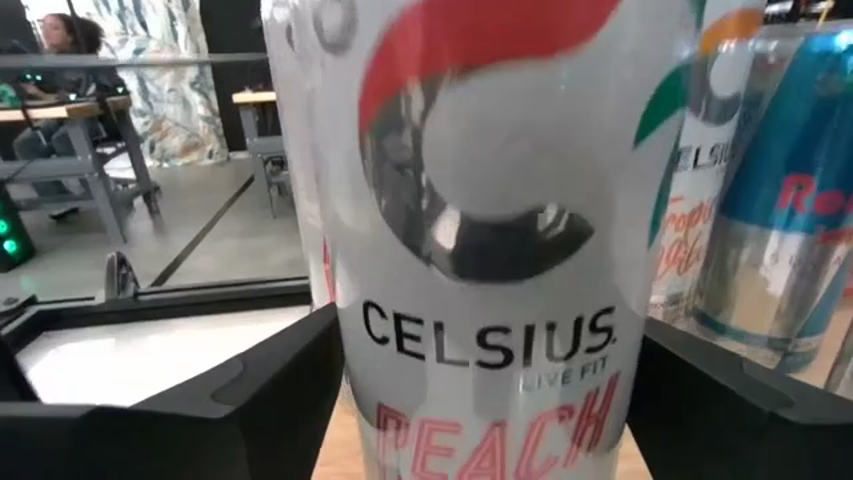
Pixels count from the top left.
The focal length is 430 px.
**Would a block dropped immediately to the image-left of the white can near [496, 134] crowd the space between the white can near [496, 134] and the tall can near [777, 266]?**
no

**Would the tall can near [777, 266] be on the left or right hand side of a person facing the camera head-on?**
left

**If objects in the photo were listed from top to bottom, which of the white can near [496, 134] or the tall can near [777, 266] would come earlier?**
the white can

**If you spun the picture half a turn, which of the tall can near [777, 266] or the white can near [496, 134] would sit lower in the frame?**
the white can

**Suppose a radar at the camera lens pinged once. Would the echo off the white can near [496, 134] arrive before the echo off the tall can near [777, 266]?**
yes

